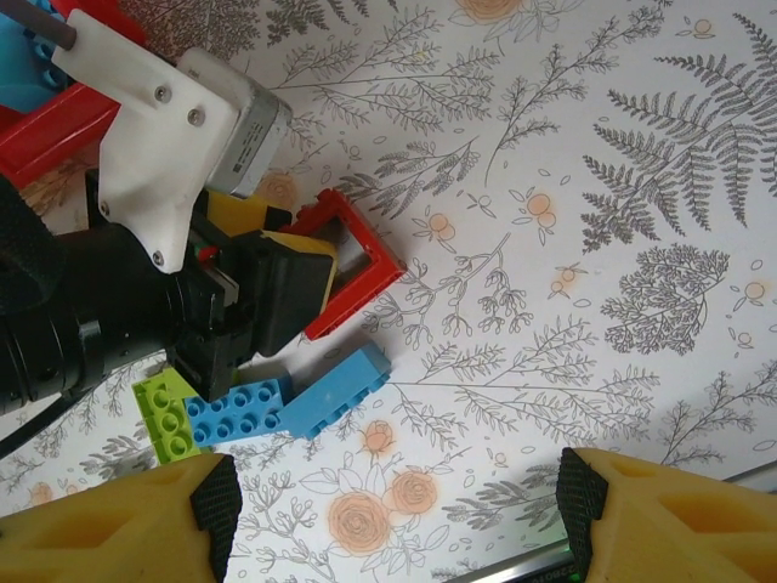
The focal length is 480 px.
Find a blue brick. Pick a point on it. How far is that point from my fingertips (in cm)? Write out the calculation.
Where the fingertips would meet: at (398, 471), depth ≈ 9.3 cm
Blue brick: at (359, 375), depth ≈ 25.9 cm
Forward = object depth − fingertip depth = 25.9 − 9.3 = 16.6 cm
Right of the fingertips ≈ -1.9 cm
Down from the fingertips ≈ 1.1 cm
Total distance = √(forward² + right² + down²) = √(16.6² + (-1.9)² + 1.1²) = 16.7 cm
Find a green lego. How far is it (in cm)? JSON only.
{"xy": [160, 395], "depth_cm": 30.7}
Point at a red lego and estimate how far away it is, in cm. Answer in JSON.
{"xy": [384, 270], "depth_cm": 25.4}
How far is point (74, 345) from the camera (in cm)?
15.9
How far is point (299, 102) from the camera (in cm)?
29.4
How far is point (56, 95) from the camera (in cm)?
28.0
